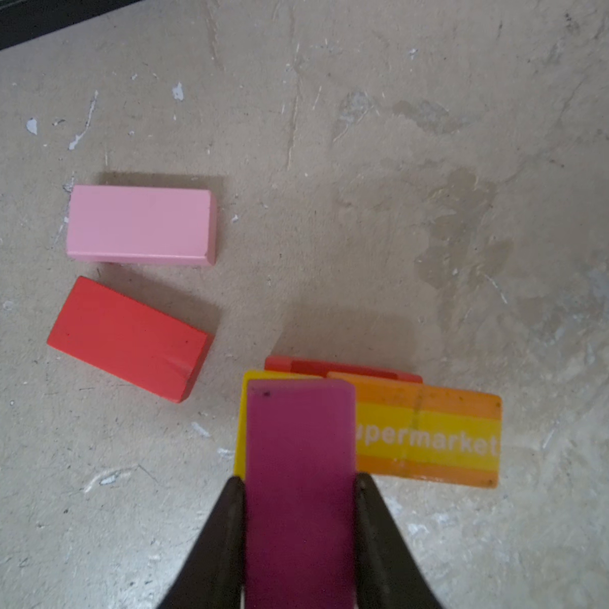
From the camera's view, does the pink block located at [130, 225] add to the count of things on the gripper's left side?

Yes.

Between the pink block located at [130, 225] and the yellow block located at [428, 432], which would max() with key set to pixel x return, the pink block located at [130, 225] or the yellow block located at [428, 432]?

The yellow block.

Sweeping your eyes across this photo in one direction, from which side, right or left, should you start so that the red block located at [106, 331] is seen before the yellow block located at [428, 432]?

Left.

